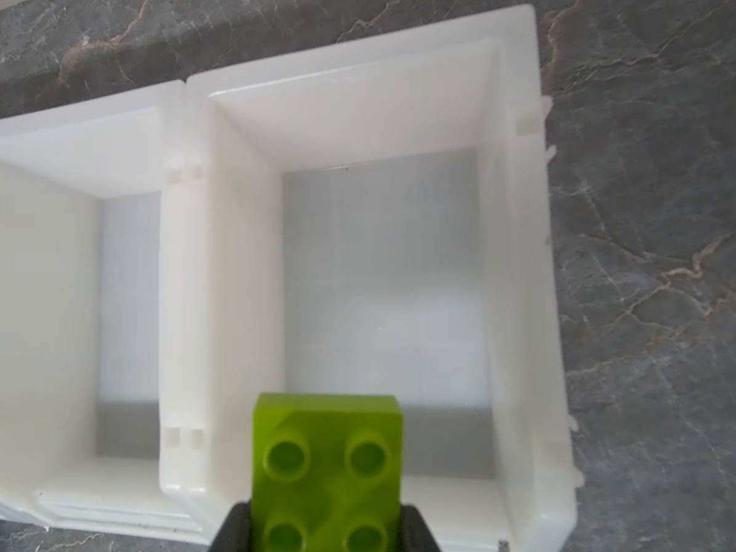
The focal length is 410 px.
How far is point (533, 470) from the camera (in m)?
0.118
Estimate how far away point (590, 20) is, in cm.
19.2
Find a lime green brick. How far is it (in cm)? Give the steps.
Position in the image: (327, 445)
Opposite edges: (252, 524), (397, 529)
Apparent span = √((397 − 252)² + (529 − 524)²) = 145 px
Actual span ≈ 2.8 cm
Distance from the camera = focal length × actual span / apparent span = 410 × 2.8 / 145 = 7.9 cm
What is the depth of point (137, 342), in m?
0.240
